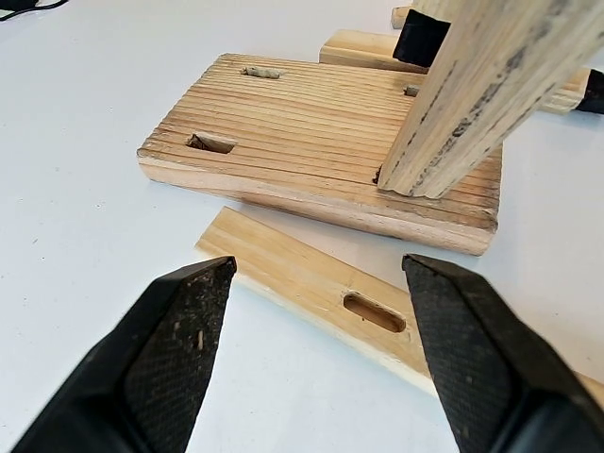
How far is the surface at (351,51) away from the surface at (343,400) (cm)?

Approx. 26.1 centimeters.

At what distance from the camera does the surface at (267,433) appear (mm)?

Approx. 139 millimeters.

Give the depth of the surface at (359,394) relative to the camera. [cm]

Approx. 14.6 centimeters.

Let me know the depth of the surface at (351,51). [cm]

Approx. 24.1 centimeters.

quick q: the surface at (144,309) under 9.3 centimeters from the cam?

Yes.

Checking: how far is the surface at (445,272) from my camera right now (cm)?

Approx. 7.4 centimeters.

